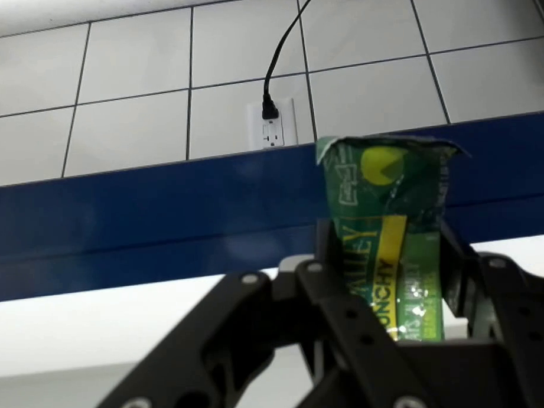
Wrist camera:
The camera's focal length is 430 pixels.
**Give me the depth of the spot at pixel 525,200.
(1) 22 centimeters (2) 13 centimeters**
(1) 22 centimeters

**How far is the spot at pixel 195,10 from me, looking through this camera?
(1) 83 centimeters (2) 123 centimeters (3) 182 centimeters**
(1) 83 centimeters

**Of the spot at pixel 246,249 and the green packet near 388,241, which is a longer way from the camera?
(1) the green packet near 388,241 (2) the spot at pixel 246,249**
(2) the spot at pixel 246,249

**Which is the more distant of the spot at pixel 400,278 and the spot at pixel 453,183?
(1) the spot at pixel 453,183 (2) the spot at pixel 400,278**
(1) the spot at pixel 453,183

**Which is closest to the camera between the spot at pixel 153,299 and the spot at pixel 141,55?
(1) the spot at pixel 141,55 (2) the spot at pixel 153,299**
(2) the spot at pixel 153,299

